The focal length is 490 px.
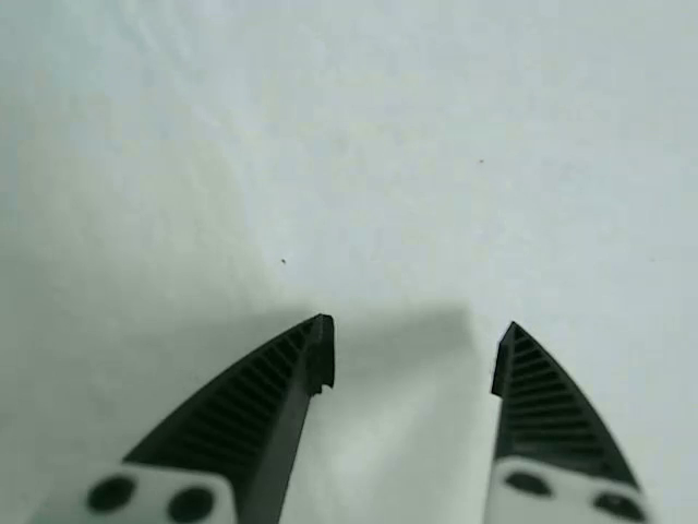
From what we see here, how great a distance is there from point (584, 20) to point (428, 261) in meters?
0.076

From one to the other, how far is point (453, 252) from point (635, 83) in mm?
67

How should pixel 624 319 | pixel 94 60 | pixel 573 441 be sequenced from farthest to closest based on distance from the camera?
pixel 624 319 > pixel 94 60 > pixel 573 441

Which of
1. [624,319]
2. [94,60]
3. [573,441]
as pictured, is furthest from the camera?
[624,319]

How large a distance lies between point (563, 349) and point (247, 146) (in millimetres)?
100

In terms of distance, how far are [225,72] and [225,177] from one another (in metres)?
0.025

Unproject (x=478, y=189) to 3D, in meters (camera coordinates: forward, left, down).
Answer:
(0.130, -0.031, -0.019)

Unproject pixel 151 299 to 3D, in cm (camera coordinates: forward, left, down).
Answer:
(12.2, 5.2, 0.9)

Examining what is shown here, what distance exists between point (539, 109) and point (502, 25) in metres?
0.024

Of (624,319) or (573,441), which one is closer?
(573,441)

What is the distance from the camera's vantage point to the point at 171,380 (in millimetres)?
124

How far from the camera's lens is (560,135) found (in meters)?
0.132

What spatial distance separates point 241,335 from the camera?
126mm

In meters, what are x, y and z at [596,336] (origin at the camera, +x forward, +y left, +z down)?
(0.137, -0.065, 0.021)

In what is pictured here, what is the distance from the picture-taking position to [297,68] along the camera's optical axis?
122 millimetres

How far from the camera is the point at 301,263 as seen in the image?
0.413 feet

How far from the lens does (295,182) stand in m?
0.124

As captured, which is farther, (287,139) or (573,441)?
(287,139)

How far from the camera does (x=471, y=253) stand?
0.131 meters

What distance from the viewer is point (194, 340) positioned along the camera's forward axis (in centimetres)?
12.4

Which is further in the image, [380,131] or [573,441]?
[380,131]

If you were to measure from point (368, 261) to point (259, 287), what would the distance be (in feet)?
0.094

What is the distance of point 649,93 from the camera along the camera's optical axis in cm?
13.4
